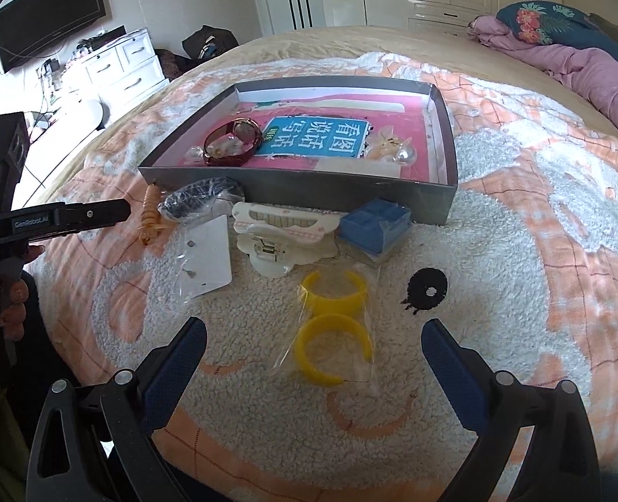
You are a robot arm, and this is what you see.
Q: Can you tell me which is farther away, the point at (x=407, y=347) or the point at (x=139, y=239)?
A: point at (x=139, y=239)
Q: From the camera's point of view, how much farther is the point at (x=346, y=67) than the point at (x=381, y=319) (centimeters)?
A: 30.7
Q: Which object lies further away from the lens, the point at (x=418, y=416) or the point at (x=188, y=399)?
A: point at (x=188, y=399)
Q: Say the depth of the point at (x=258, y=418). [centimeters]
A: 11.6
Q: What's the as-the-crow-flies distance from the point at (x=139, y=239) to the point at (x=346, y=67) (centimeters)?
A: 49.5
